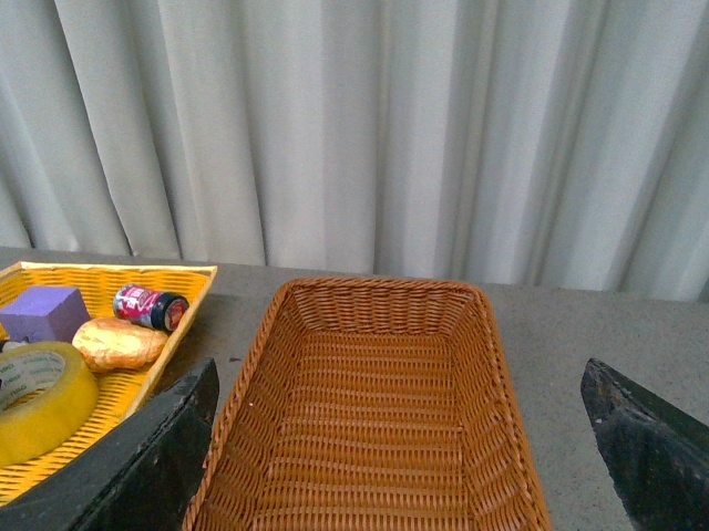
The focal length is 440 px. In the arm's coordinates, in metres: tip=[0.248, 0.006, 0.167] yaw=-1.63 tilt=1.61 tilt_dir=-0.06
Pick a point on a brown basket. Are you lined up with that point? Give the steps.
Brown basket: at (376, 285)
Where the gripper would land if it went straight down: below the image
Error right in the image ≈ 0.009 m
Error up in the image ≈ 0.376 m
Image right, in the arm's axes = (cos(yaw), sin(yaw)) = (cos(-1.63), sin(-1.63)) = (-0.059, -0.998)
Image up, in the arm's axes = (-sin(yaw), cos(yaw)) = (0.998, -0.059)
Move = error right × image right + error up × image up = 0.009 × (-0.059, -0.998) + 0.376 × (0.998, -0.059) = (0.375, -0.031) m
New position = tip + move = (0.248, 0.006) + (0.375, -0.031) = (0.623, -0.025) m
Distance to move = √(0.375² + (-0.031)²) = 0.376 m
Lined up (within 0.02 m)? 0.376 ≥ 0.02, so no
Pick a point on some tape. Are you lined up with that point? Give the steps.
Tape: at (40, 403)
Where the gripper would land if it went straight down: below the image
Error right in the image ≈ -0.296 m
Error up in the image ≈ 0.210 m
Image right, in the arm's axes = (cos(yaw), sin(yaw)) = (cos(-1.63), sin(-1.63)) = (-0.059, -0.998)
Image up, in the arm's axes = (-sin(yaw), cos(yaw)) = (0.998, -0.059)
Move = error right × image right + error up × image up = -0.296 × (-0.059, -0.998) + 0.210 × (0.998, -0.059) = (0.227, 0.283) m
New position = tip + move = (0.248, 0.006) + (0.227, 0.283) = (0.475, 0.289) m
Distance to move = √(0.227² + 0.283²) = 0.363 m
Lined up (within 0.02 m)? 0.363 ≥ 0.02, so no
